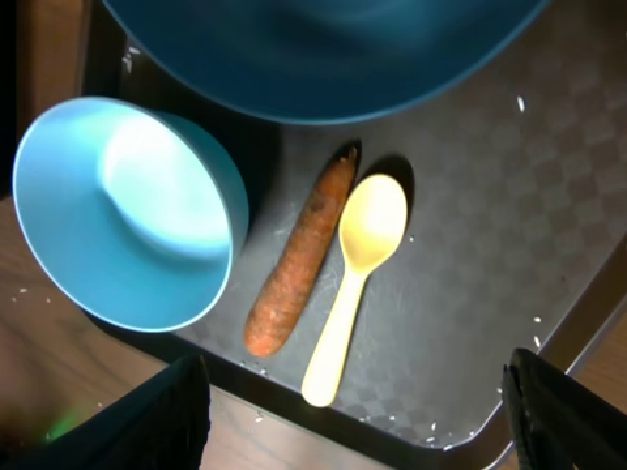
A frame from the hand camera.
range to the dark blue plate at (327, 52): 19.9 cm.
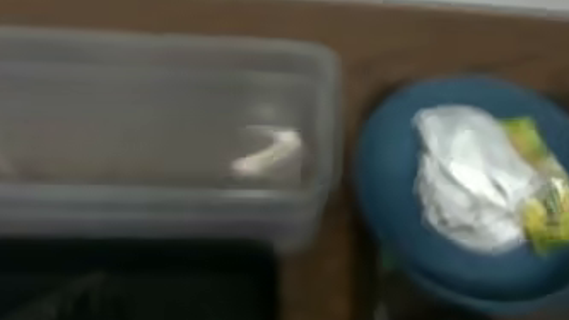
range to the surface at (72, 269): 41.8 cm.
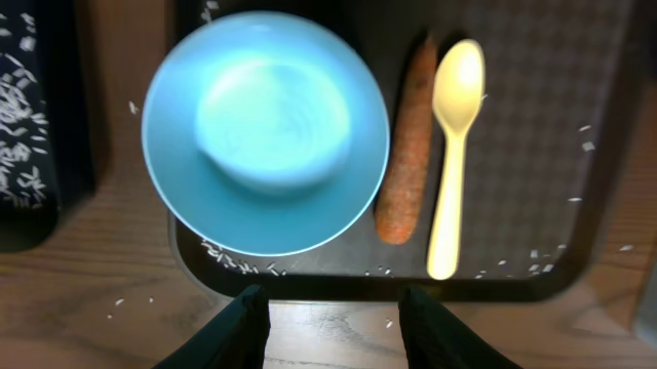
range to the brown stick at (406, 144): 19.8 cm.
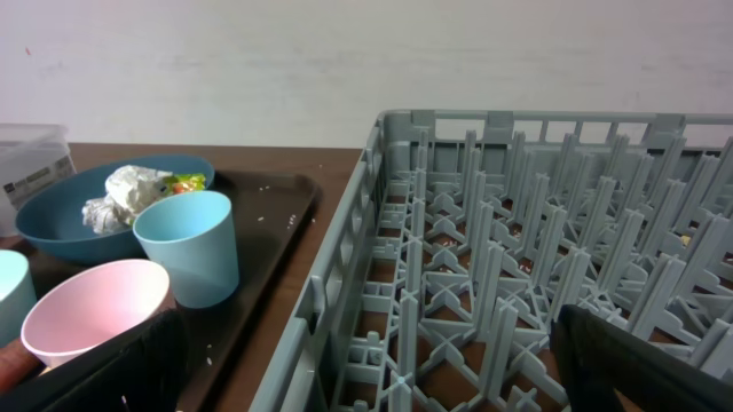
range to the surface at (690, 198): 36.4 cm.
